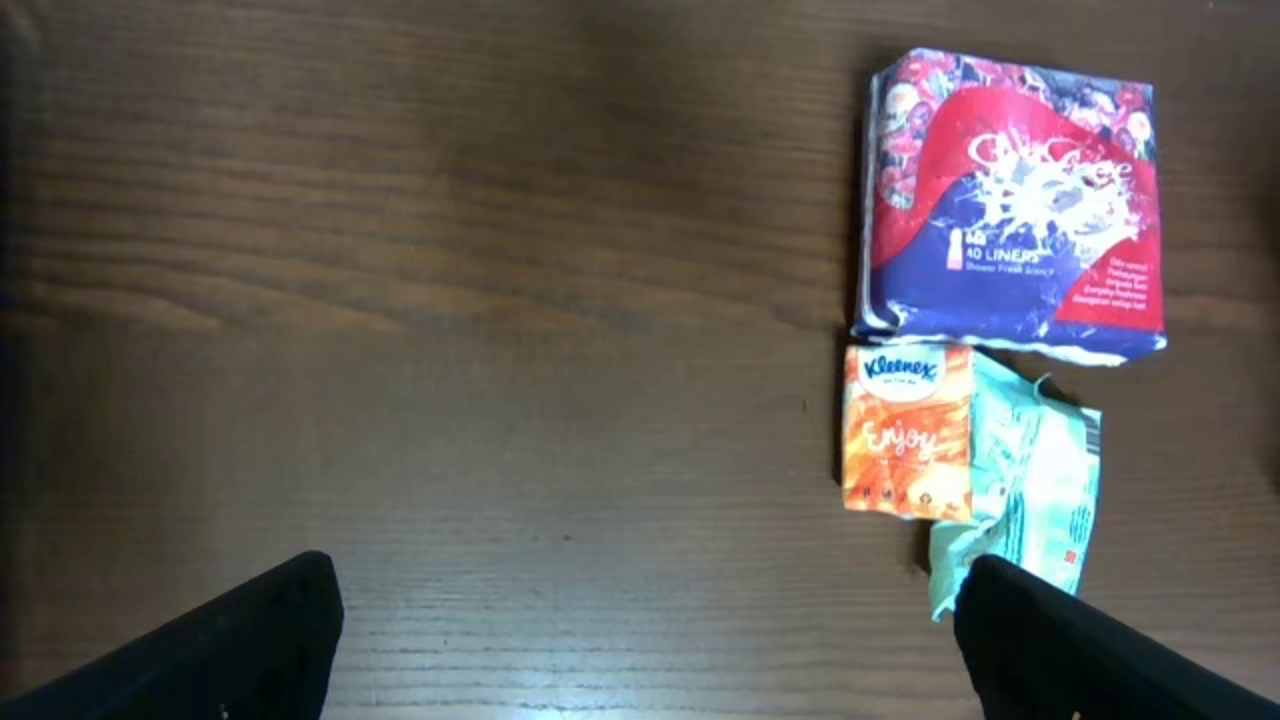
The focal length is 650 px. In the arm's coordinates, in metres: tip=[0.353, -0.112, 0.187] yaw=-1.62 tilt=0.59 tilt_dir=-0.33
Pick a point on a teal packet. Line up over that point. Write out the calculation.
Teal packet: pixel (1037, 437)
Going straight down, the gripper lands at: (561, 486)
Offset right in the image ≈ 0.206 m
Offset up in the image ≈ 0.024 m
Image right, in the arm's axes = (cos(yaw), sin(yaw)) = (cos(-1.62), sin(-1.62)) = (-0.049, -0.999)
Image up, in the arm's axes = (-sin(yaw), cos(yaw)) = (0.999, -0.049)
Move = offset right × image right + offset up × image up = 0.206 × (-0.049, -0.999) + 0.024 × (0.999, -0.049) = (0.014, -0.207) m
Target = tip + move = (0.353, -0.112) + (0.014, -0.207) = (0.367, -0.319) m
Distance to move = √(0.014² + (-0.207)²) = 0.207 m
Lined up before the move (within 0.02 m)? 0.207 ≥ 0.02, so no
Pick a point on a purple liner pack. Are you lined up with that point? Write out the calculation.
Purple liner pack: pixel (1011, 223)
Going straight down, the gripper lands at: (561, 486)
Offset right in the image ≈ 0.176 m
Offset up in the image ≈ 0.111 m
Image right, in the arm's axes = (cos(yaw), sin(yaw)) = (cos(-1.62), sin(-1.62)) = (-0.049, -0.999)
Image up, in the arm's axes = (-sin(yaw), cos(yaw)) = (0.999, -0.049)
Move = offset right × image right + offset up × image up = 0.176 × (-0.049, -0.999) + 0.111 × (0.999, -0.049) = (0.102, -0.181) m
Target = tip + move = (0.353, -0.112) + (0.102, -0.181) = (0.455, -0.293) m
Distance to move = √(0.102² + (-0.181)²) = 0.208 m
Lined up (within 0.02 m)? 0.208 ≥ 0.02, so no
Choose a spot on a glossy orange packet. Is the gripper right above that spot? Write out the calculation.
Glossy orange packet: pixel (909, 381)
Going straight down, the gripper lands at: (561, 486)
Offset right in the image ≈ 0.146 m
Offset up in the image ≈ 0.047 m
Image right, in the arm's axes = (cos(yaw), sin(yaw)) = (cos(-1.62), sin(-1.62)) = (-0.049, -0.999)
Image up, in the arm's axes = (-sin(yaw), cos(yaw)) = (0.999, -0.049)
Move = offset right × image right + offset up × image up = 0.146 × (-0.049, -0.999) + 0.047 × (0.999, -0.049) = (0.040, -0.148) m
Target = tip + move = (0.353, -0.112) + (0.040, -0.148) = (0.393, -0.260) m
Distance to move = √(0.040² + (-0.148)²) = 0.153 m
Lined up (within 0.02 m)? 0.153 ≥ 0.02, so no
